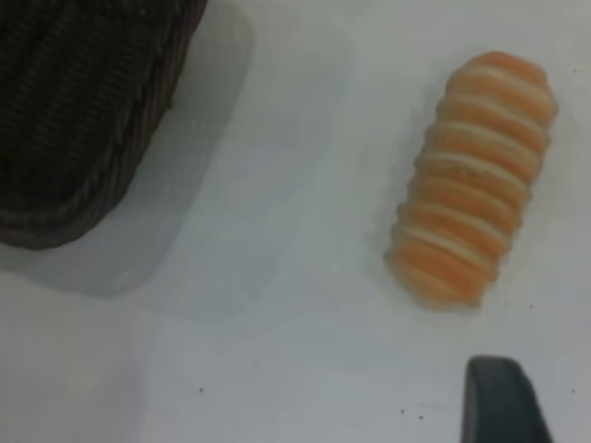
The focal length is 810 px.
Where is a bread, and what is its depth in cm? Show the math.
Pixel: (474, 198)
Opposite edges: (427, 305), (516, 57)
Size in pixels = √((516 - 427)² + (305 - 57)²) = 263 px
Physical size ≈ 14.6 cm
Depth = focal length · physical size / size in pixels = 810 · 14.6 / 263 = 45.0 cm
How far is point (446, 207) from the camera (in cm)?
40.9
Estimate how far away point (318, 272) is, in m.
0.45
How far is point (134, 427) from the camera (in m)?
0.43
